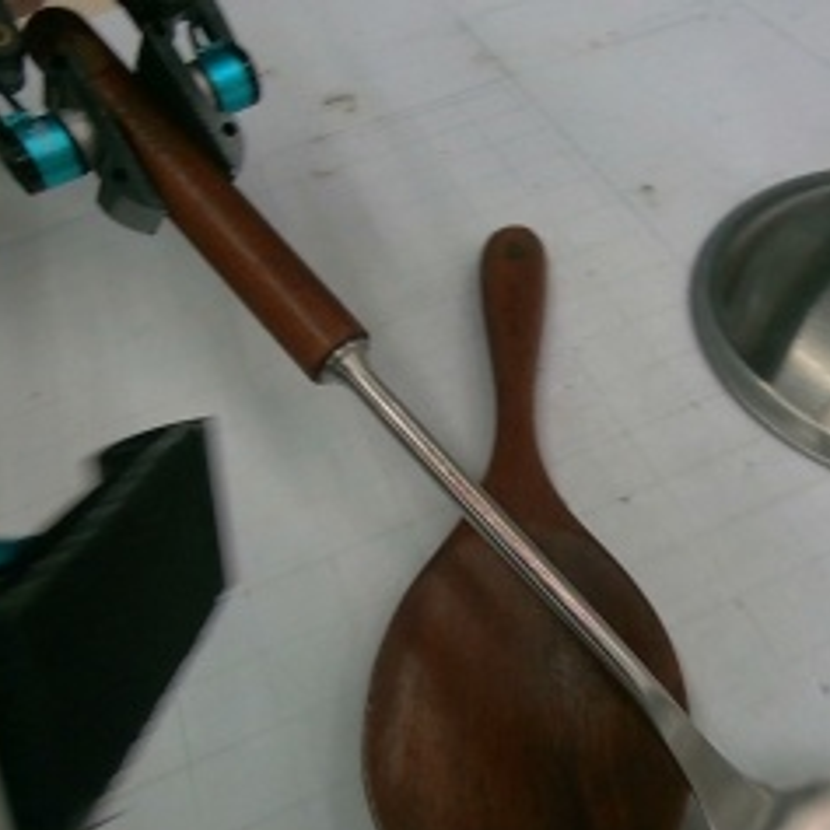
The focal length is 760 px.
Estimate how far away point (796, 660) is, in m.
0.186
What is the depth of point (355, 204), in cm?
31.2
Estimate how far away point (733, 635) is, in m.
0.191
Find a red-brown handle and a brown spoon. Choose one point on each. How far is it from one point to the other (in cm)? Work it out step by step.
Red-brown handle: pixel (302, 313), depth ≈ 15.9 cm
Brown spoon: pixel (513, 751), depth ≈ 17.2 cm
Gap in the image plane ≈ 10.7 cm
Depth gap = 17.2 - 15.9 = 1.3 cm
Straight-line distance = sqrt(gap in the image plane^2 + depth gap^2) = sqrt(10.7^2 + 1.3^2) = 10.8 cm
